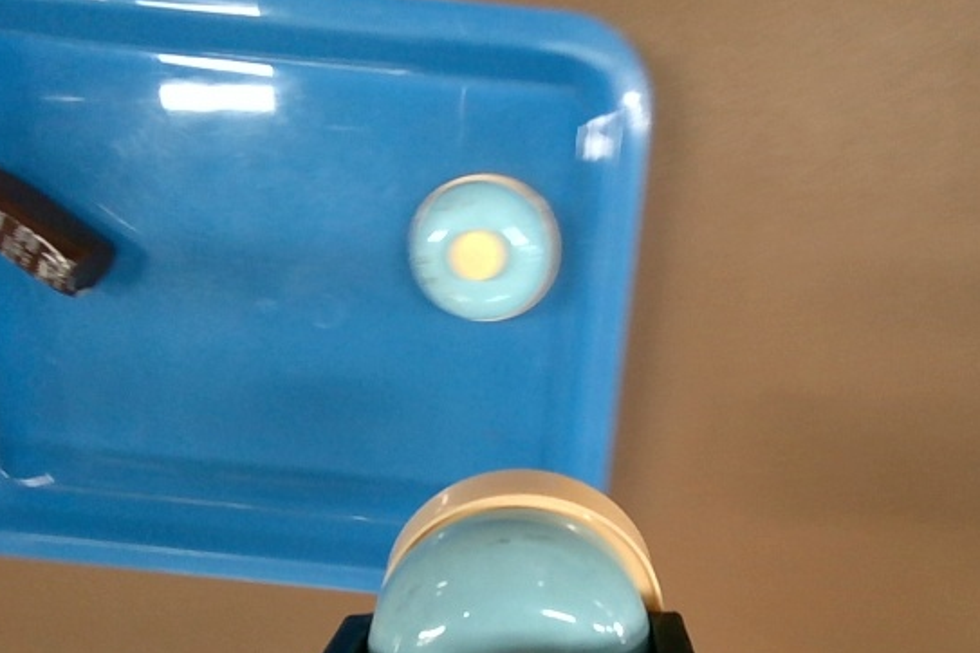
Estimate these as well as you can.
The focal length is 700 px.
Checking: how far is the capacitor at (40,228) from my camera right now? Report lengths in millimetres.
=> It's about 293 mm away.
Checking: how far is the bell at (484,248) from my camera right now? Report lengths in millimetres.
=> It's about 274 mm away.
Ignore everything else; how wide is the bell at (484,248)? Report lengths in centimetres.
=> Somewhere near 6.2 cm.
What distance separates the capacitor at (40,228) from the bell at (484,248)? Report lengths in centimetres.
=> About 19.2 cm, straight-line.
